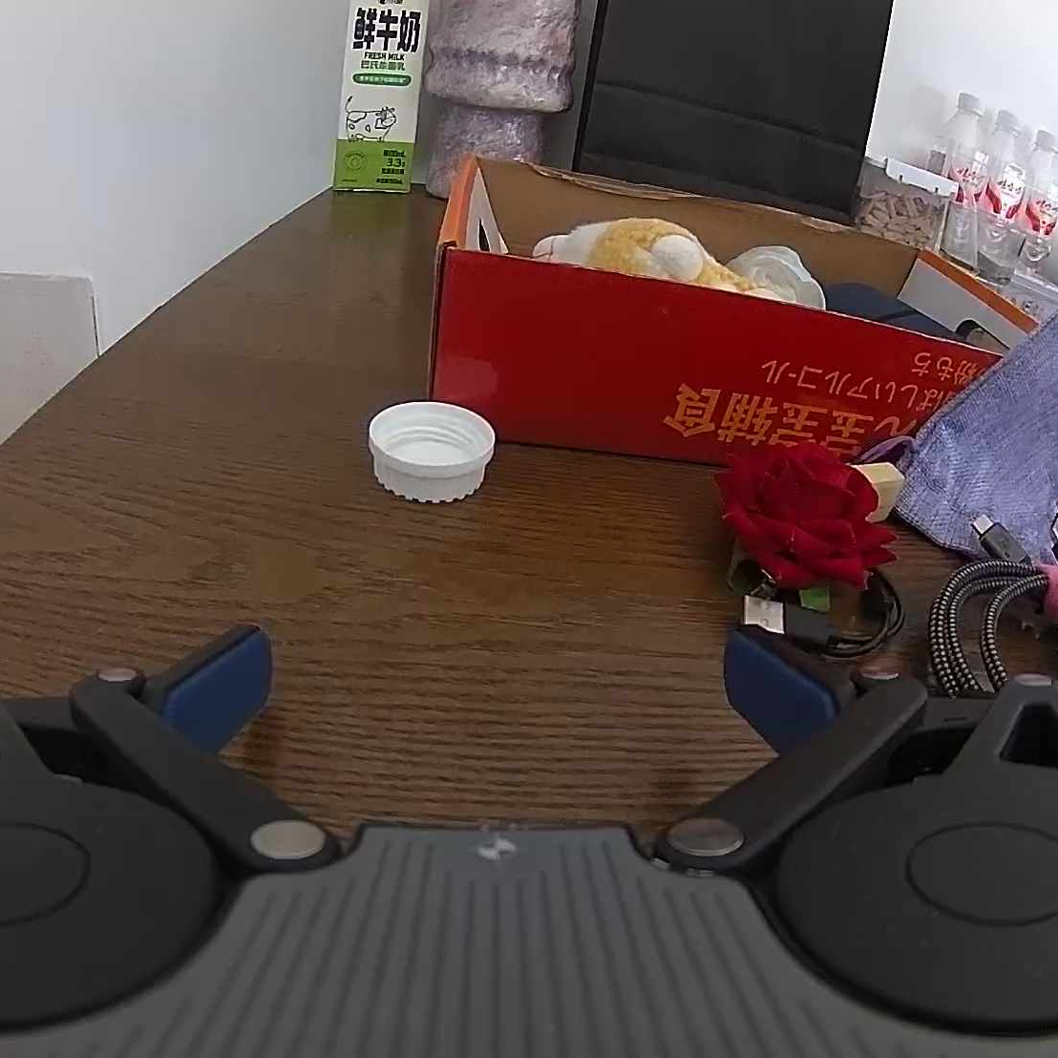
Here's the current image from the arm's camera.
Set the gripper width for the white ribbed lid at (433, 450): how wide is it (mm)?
40 mm.

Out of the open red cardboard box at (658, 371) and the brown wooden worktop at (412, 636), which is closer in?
The brown wooden worktop.

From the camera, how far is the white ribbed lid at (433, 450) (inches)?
9.1 in.

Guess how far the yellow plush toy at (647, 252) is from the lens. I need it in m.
0.295 m.

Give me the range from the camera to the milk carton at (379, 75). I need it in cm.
57.6 cm.

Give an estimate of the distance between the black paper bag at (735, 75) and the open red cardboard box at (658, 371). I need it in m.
0.449 m.

